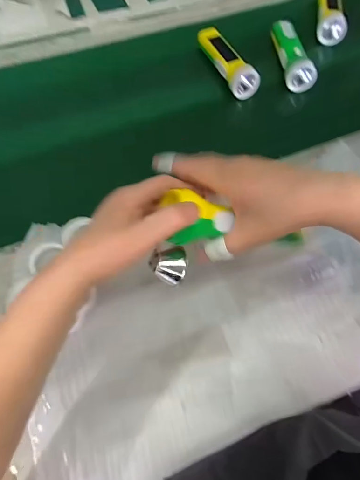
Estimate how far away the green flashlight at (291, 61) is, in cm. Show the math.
Opposite edges: (283, 20), (305, 91)
Physical span ≈ 14.9 cm
Span in the image = √((305 − 283)² + (91 − 20)²) = 74 px
Focal length ≈ 290 px
Depth = focal length × physical span ÷ span in the image = 290 × 14.9 ÷ 74 = 58.4 cm
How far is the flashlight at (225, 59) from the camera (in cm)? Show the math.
Opposite edges: (206, 28), (253, 96)
Physical span ≈ 16.0 cm
Span in the image = √((253 − 206)² + (96 − 28)²) = 83 px
Depth = focal length × physical span ÷ span in the image = 290 × 16.0 ÷ 83 = 55.9 cm
